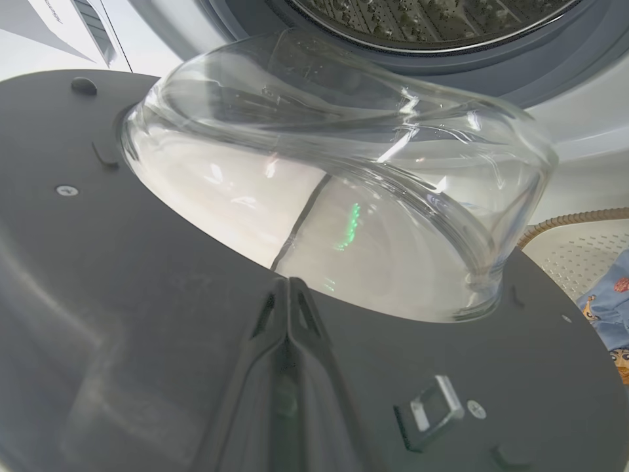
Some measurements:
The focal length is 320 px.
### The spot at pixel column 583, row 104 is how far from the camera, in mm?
270mm

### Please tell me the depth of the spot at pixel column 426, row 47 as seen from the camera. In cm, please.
33.7cm

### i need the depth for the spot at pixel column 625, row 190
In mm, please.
346mm

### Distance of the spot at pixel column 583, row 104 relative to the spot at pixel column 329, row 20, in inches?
9.5in

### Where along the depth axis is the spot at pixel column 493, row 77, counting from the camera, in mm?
288mm

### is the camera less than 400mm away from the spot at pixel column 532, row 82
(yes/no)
yes

